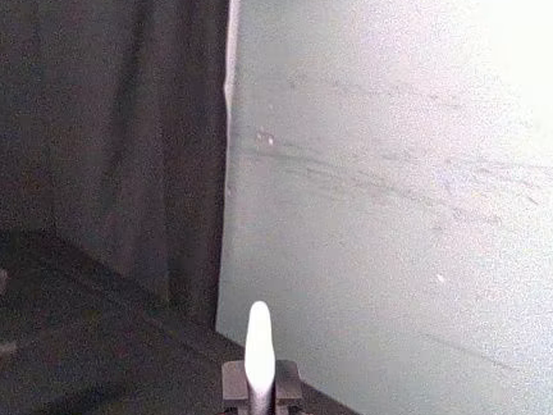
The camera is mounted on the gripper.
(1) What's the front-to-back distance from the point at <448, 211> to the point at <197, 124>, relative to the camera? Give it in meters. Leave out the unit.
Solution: 0.168
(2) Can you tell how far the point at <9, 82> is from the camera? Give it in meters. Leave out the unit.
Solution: 0.722
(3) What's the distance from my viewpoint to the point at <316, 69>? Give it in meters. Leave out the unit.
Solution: 0.787
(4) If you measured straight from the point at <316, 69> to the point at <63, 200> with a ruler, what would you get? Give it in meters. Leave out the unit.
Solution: 0.476
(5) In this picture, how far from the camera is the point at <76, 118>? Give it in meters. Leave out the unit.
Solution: 0.798
